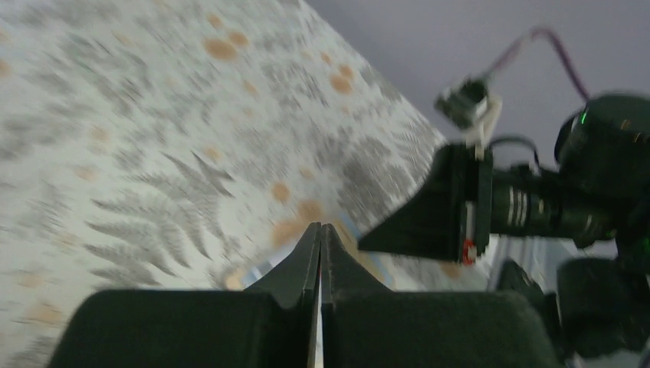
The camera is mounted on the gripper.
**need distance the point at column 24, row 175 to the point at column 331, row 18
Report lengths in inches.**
Straight line: 20.3 inches.

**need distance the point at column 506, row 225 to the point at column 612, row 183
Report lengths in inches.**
Straight line: 2.9 inches.

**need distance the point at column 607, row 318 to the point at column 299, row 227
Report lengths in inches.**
Straight line: 12.0 inches.

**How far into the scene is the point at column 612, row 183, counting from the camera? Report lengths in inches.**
Looks like 9.1 inches.

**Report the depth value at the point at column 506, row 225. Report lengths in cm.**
It's roughly 26.5 centimetres from the lens.

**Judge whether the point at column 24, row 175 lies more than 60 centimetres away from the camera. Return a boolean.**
false

